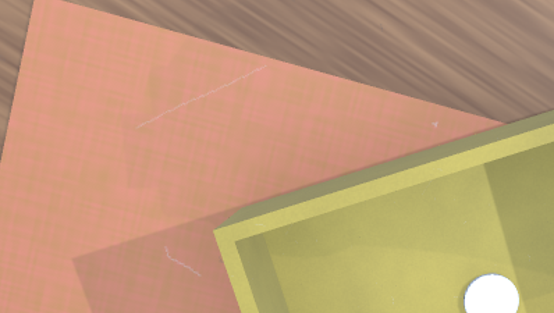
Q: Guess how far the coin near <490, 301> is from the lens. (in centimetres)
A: Around 22.4 cm.
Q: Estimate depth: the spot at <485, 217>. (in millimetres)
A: Around 225 mm.
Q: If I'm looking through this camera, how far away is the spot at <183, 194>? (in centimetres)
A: Around 23.9 cm.
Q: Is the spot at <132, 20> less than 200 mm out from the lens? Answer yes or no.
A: No.
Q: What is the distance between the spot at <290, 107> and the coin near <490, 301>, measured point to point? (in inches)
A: Around 4.2 in.
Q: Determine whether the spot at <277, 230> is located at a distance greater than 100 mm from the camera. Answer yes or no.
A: Yes.
